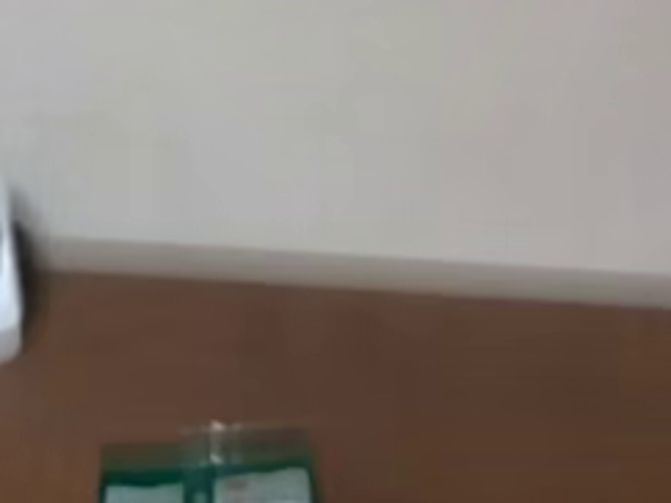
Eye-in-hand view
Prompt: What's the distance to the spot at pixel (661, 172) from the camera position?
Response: 768 mm

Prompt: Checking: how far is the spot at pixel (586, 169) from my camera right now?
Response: 762 mm

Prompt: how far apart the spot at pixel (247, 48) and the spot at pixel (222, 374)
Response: 247 mm

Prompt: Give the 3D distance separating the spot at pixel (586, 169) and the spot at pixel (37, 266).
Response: 467 mm

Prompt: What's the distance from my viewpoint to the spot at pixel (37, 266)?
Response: 745 mm

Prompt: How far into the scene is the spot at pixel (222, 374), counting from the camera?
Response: 669 mm

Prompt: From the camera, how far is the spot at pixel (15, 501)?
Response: 551 mm

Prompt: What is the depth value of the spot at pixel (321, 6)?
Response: 664 mm

